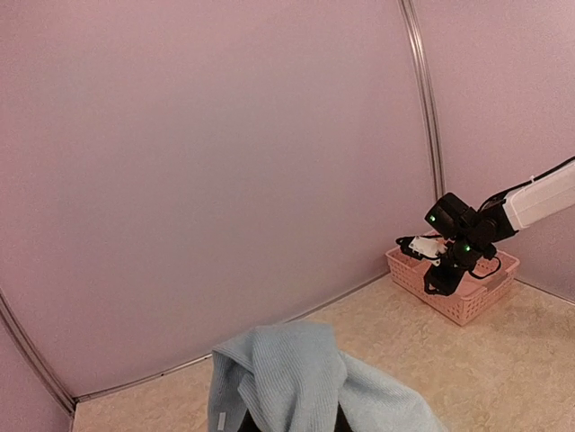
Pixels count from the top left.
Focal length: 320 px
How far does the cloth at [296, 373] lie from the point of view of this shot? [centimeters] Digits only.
7.9
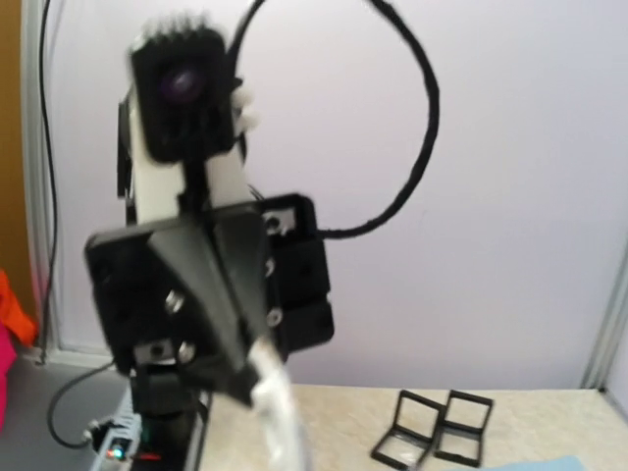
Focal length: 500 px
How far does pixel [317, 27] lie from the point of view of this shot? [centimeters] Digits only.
67.9
